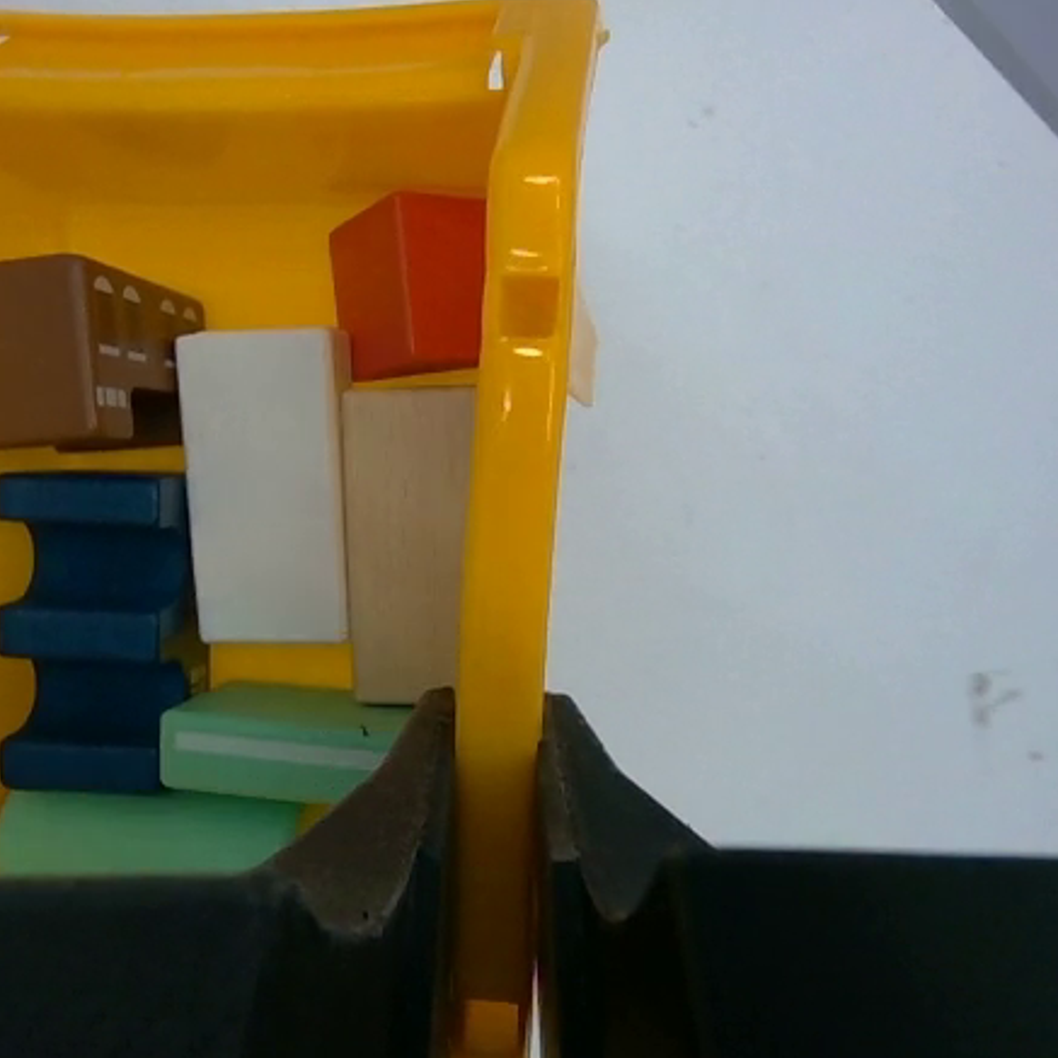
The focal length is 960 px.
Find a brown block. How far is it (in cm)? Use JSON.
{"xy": [54, 352], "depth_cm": 15.4}
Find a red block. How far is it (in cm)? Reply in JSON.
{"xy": [410, 279], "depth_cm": 16.9}
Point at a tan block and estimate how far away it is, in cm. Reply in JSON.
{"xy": [412, 545], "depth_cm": 17.7}
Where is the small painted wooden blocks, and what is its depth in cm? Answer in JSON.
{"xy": [265, 487], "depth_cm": 17.9}
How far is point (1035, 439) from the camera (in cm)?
39.5
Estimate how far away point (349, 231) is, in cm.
17.7
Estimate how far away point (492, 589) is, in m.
0.109
